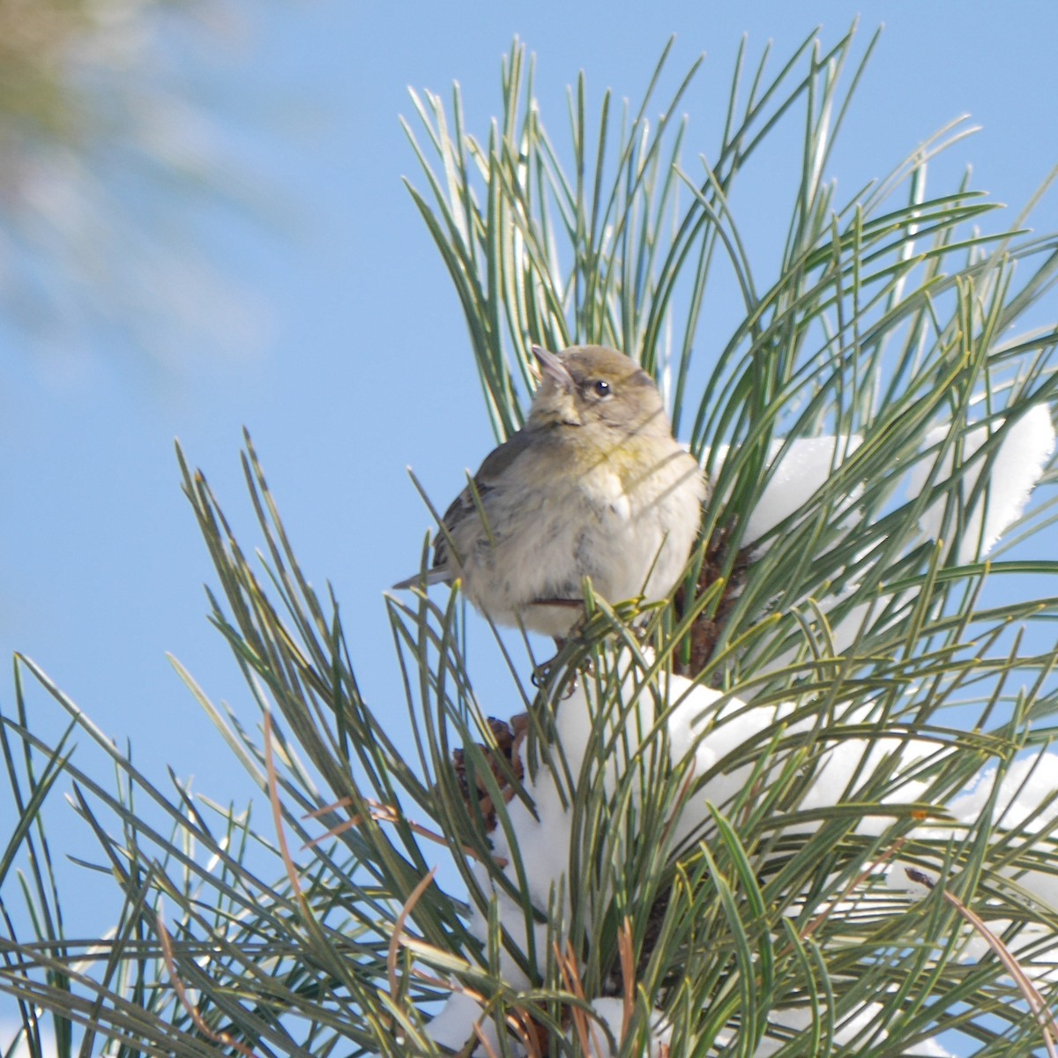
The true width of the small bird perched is seven centimetres.
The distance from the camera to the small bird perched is fifty-two centimetres.
